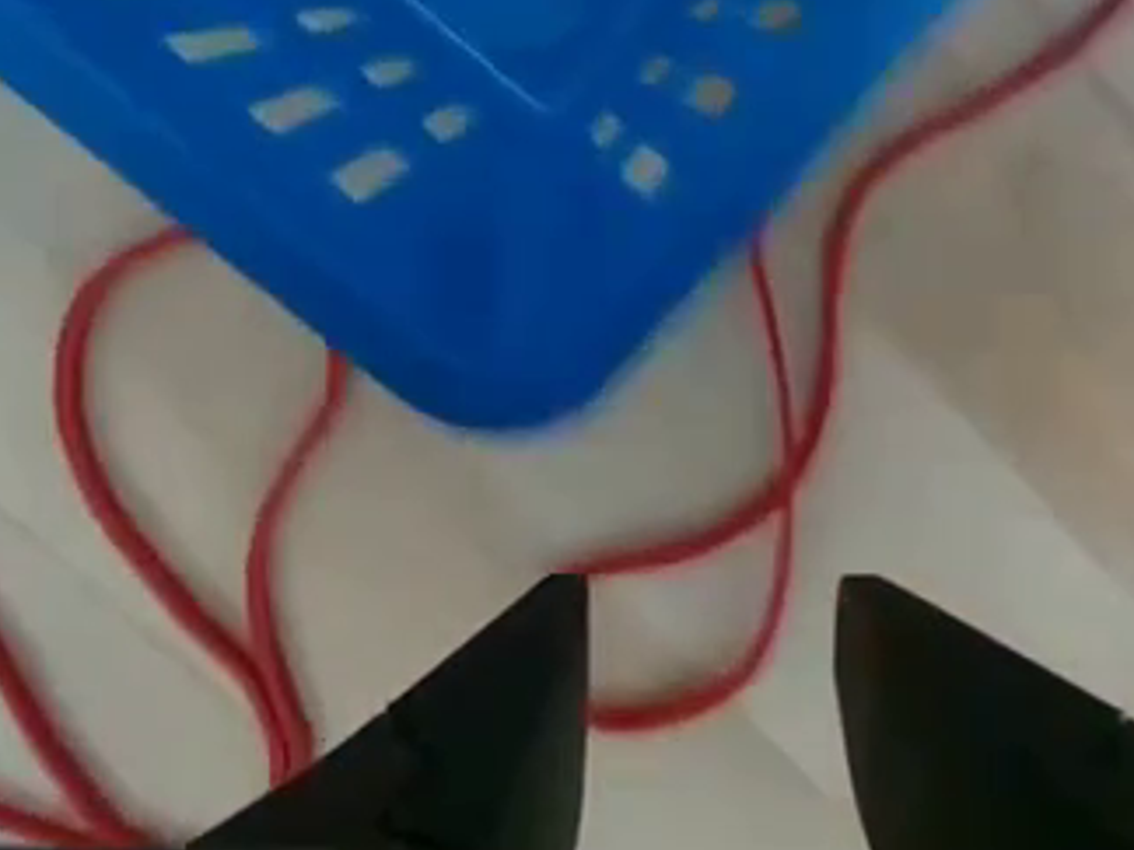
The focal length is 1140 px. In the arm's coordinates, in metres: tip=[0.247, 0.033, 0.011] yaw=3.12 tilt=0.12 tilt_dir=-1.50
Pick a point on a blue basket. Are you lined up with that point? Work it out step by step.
Blue basket: at (467, 50)
Where the gripper would land: (699, 527)
Gap right in the image ≈ -0.025 m
Gap up in the image ≈ 0.052 m
Image right, in the arm's axes = (cos(yaw), sin(yaw)) = (cos(3.12), sin(3.12)) = (-1.000, 0.022)
Image up, in the arm's axes = (-sin(yaw), cos(yaw)) = (-0.022, -1.000)
Move = gap right × image right + gap up × image up = -0.025 × (-1.000, 0.022) + 0.052 × (-0.022, -1.000) = (0.024, -0.053) m
Target = tip + move = (0.247, 0.033) + (0.024, -0.053) = (0.271, -0.020) m
Length of the move = √(0.024² + (-0.053)²) = 0.058 m
Lined up (within 0.02 m)? 0.058 ≥ 0.02, so no
